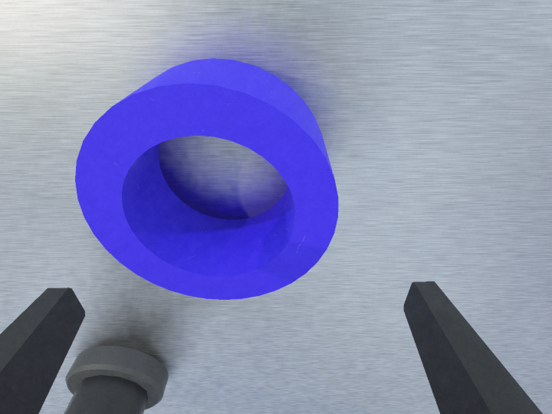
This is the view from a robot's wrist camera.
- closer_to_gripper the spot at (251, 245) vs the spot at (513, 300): the spot at (251, 245)
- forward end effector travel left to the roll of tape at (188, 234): 6.9 cm
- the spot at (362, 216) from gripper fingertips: 11.6 cm
